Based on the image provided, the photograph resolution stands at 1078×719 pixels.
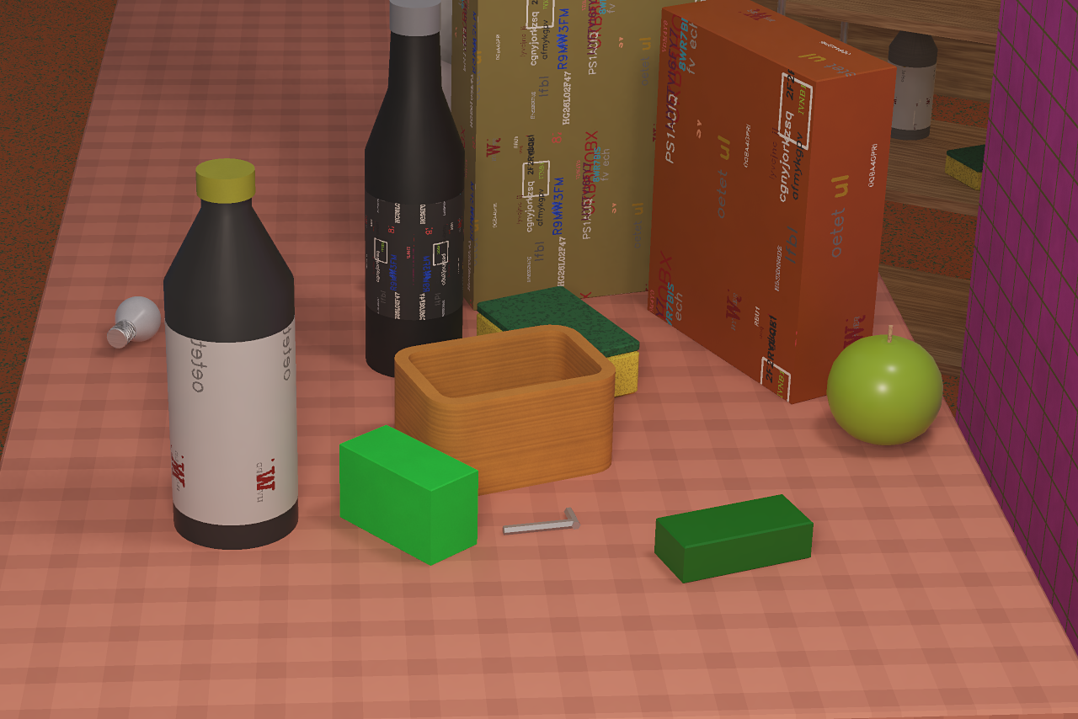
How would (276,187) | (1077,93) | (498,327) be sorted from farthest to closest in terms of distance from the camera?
(1077,93)
(276,187)
(498,327)

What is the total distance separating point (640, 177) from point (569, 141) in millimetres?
58

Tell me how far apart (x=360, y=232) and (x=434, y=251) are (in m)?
0.253

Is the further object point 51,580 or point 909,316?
point 909,316

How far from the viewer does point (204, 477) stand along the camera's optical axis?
4.234 feet

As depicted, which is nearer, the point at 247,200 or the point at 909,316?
the point at 247,200

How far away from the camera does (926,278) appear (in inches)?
138.86

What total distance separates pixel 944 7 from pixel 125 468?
1.990 m

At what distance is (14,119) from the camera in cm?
407.6

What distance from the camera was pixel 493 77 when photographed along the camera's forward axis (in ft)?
5.021

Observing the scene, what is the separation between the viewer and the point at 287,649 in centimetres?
121.9

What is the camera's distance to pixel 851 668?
121.6 centimetres

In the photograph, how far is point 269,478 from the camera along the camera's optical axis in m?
1.297

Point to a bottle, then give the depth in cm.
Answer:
[413, 198], 145.0 cm

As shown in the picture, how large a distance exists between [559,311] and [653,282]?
0.326ft

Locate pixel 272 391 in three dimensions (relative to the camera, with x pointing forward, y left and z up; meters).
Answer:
(1.278, 0.139, -0.017)

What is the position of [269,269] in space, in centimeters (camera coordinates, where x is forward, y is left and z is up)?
(125.8, 13.8, 4.6)

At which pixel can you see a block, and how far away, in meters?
(408, 494), 1.291 meters

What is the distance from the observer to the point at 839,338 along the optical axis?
1.481 m
